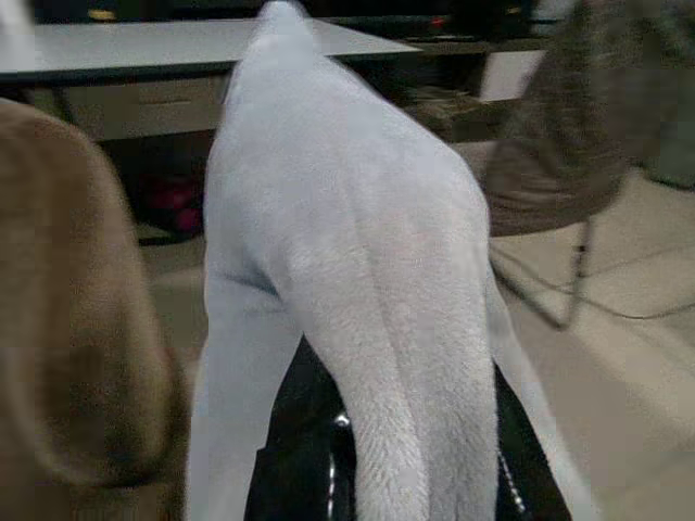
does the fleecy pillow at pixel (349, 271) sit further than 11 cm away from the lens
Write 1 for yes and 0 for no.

0

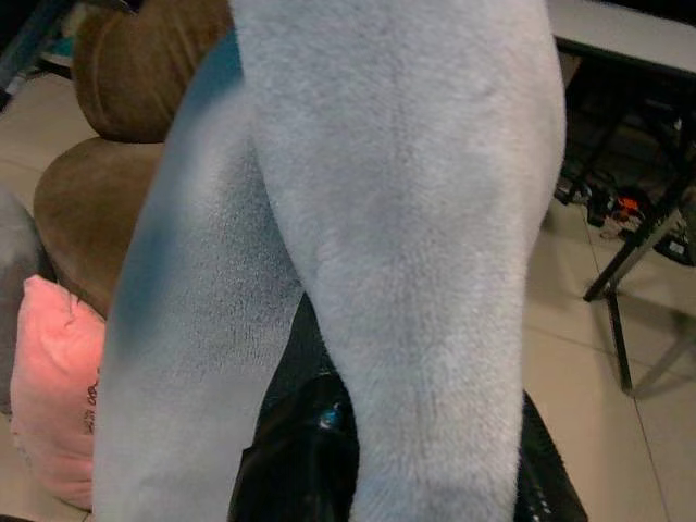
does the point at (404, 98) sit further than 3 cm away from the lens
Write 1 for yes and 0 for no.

1

